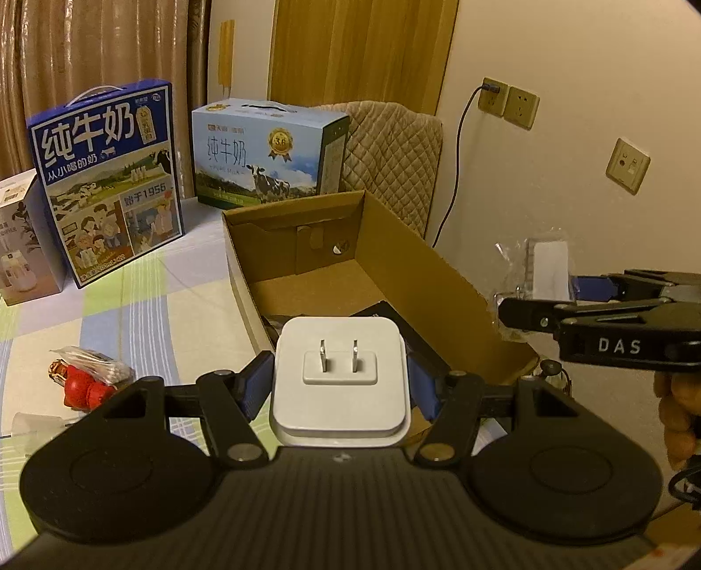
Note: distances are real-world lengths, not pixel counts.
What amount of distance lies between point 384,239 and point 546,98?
547 millimetres

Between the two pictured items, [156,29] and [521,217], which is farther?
[156,29]

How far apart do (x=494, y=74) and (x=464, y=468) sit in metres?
0.889

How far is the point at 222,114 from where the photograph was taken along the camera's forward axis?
491 millimetres

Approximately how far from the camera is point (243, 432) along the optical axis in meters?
0.067

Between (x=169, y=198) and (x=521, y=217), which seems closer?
(x=169, y=198)

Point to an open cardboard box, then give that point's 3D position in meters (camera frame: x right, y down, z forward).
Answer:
(407, 258), at (0.075, -0.034, 0.424)

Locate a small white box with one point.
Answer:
[19, 236]

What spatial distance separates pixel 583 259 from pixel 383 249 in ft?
1.676

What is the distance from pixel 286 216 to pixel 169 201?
8.97 inches

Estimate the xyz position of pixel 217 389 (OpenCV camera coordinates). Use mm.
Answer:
(-38, 31, 87)

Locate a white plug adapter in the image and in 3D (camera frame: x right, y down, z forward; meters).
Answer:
[339,374], at (-0.004, 0.033, 0.119)

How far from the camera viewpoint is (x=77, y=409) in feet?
0.872

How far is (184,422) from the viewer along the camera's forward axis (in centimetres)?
30.5

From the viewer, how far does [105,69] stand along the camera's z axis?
837mm

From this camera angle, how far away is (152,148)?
1.317 ft

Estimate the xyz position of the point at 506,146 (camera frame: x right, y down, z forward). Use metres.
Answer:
(0.393, -0.343, 0.705)

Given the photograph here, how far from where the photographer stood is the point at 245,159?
533 millimetres

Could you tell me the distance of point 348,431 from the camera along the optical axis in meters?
0.105

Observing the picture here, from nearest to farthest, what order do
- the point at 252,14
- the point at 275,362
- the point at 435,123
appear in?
the point at 275,362 → the point at 252,14 → the point at 435,123
